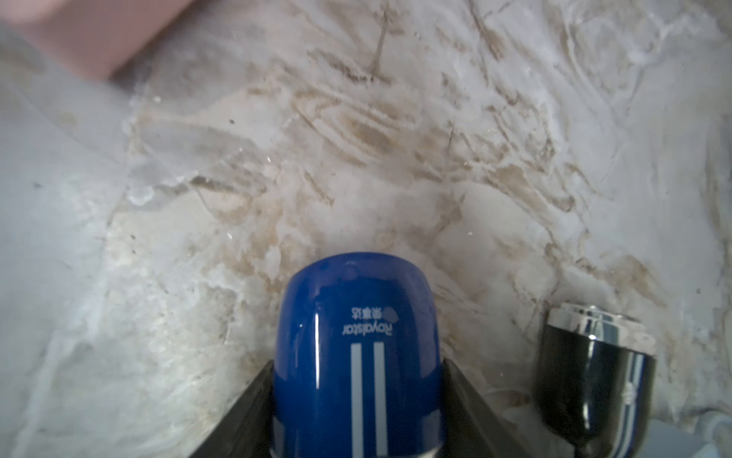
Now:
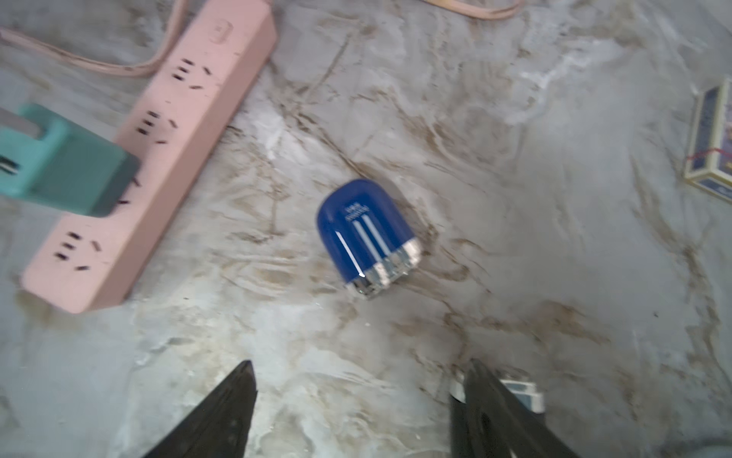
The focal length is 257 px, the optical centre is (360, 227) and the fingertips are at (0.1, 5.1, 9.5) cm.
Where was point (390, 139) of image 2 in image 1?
[526, 19]
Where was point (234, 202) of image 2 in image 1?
[327, 6]
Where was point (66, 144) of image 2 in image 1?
out of view
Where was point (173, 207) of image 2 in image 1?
out of view
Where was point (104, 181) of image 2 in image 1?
out of view
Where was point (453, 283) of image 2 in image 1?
[559, 212]
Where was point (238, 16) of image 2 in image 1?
out of view
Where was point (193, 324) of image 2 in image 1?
[239, 166]
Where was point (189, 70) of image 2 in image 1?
out of view
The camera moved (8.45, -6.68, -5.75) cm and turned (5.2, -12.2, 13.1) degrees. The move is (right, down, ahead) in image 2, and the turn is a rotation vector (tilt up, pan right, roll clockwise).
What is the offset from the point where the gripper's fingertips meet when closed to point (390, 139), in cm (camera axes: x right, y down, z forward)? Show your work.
In image 1: (526, 19)
Lens distortion: small
Corrected for the turn = (526, 19) rotated by (-5.2, 12.2, -13.1) degrees = (541, -12)
Disparity in x = 541 - 390 = 151 px
Pixels from centre = 541 - 360 = 181 px
Depth = (focal length * move right - pixels from centre * move ahead) / disparity = (257 * 8.45 - 181 * (-5.75)) / 151 = (2171.65 - (-1040.75)) / 151 = 3212.4 / 151 = 21.3 cm
Right of the camera: about 2.5 cm
Down from the camera: about -6.8 cm
From the fingertips = (right, down, depth) - fingertips = (2.5, -6.8, 21.3) - (0.1, 5.1, 9.5) = (2.4, -11.9, 11.8) cm
Would the fingertips close on that exact spot? no
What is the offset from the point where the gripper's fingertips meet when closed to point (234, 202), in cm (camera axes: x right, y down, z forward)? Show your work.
In image 1: (327, 6)
Lens distortion: small
Corrected for the turn = (327, 6) rotated by (-5.2, 12.2, -13.1) degrees = (339, 54)
Disparity in y = 54 - 202 = -148 px
Pixels from centre = 54 - 227 = -173 px
Depth = (focal length * move down - pixels from centre * move ahead) / disparity = (257 * (-6.68) - (-173) * (-5.75)) / (-148) = (-1716.76 - 994.75) / (-148) = -2711.51 / (-148) = 18.3 cm
Right of the camera: about -9.0 cm
Down from the camera: about -1.6 cm
From the fingertips = (right, down, depth) - fingertips = (-9.0, -1.6, 18.3) - (0.1, 5.1, 9.5) = (-9.1, -6.7, 8.8) cm
Would the fingertips close on that exact spot? no
